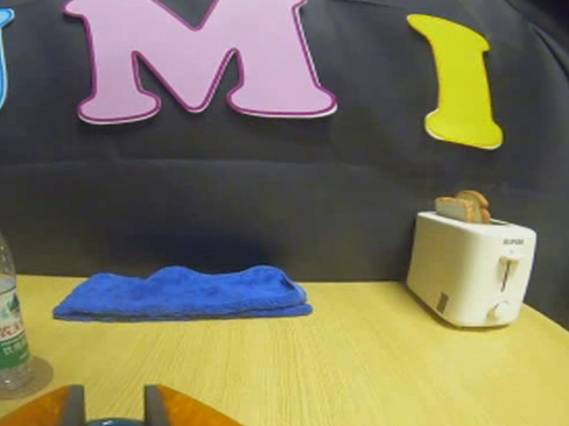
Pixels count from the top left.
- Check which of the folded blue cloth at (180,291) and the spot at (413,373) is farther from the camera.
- The folded blue cloth at (180,291)
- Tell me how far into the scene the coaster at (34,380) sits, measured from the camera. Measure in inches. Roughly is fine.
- 11 in
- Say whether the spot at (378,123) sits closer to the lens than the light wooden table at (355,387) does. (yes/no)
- No
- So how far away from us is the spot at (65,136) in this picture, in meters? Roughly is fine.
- 0.50 m
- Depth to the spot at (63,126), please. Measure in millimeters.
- 491 mm
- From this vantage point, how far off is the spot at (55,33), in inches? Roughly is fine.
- 18 in
